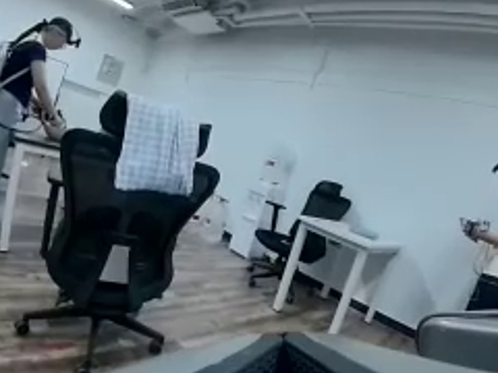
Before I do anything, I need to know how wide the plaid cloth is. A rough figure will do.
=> 190 mm
